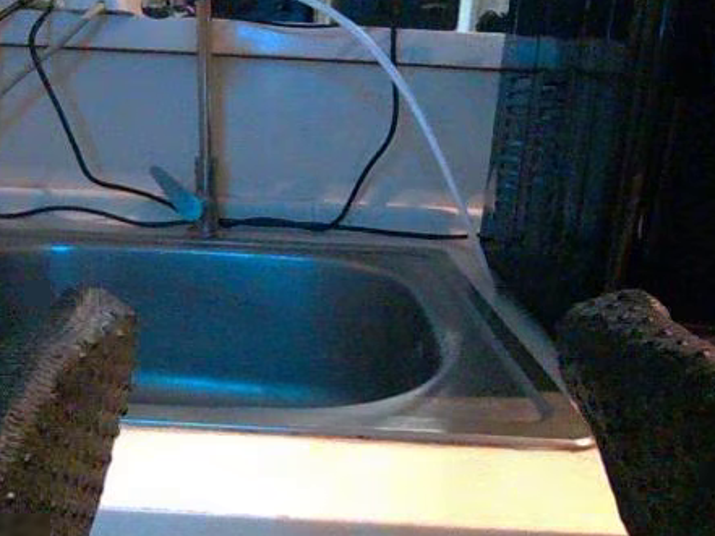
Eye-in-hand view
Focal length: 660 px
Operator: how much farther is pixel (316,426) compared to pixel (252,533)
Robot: 2.4 in
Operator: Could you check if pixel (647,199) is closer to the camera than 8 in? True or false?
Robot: False
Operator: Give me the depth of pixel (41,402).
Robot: 2.6 in
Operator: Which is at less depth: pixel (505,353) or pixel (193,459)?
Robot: Pixel (193,459)
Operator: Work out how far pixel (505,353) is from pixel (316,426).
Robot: 6.6 in
